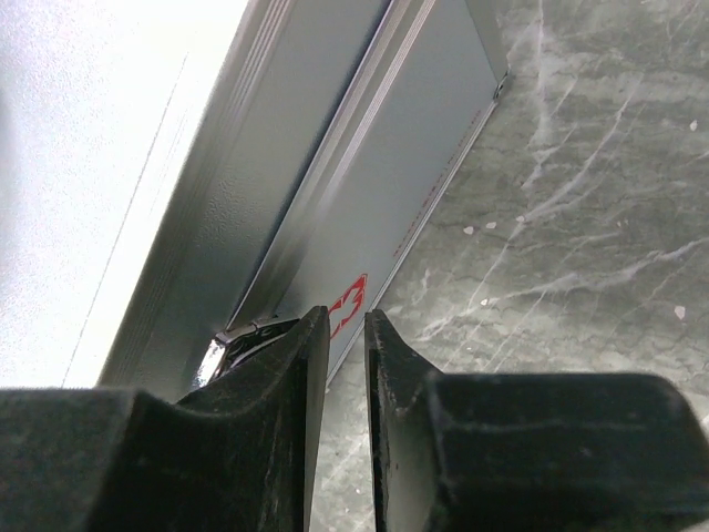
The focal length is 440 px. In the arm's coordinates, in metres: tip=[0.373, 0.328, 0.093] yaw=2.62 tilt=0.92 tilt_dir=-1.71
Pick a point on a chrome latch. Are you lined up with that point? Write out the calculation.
Chrome latch: pixel (233, 348)
Going straight down, the gripper lands at: (425, 288)
Gap right in the picture ≈ -0.012 m
Gap up in the picture ≈ -0.005 m
Picture right, in the arm's axes = (cos(yaw), sin(yaw)) = (cos(2.62), sin(2.62)) = (-0.867, 0.498)
Picture up, in the arm's axes = (-sin(yaw), cos(yaw)) = (-0.498, -0.867)
Move = gap right · picture right + gap up · picture up = -0.012 · (-0.867, 0.498) + (-0.005) · (-0.498, -0.867) = (0.013, -0.002) m
New position = tip + move = (0.373, 0.328) + (0.013, -0.002) = (0.386, 0.326) m
Distance to move = √(0.013² + (-0.002)²) = 0.013 m
Lined up (within 0.02 m)? 0.013 < 0.02, so yes
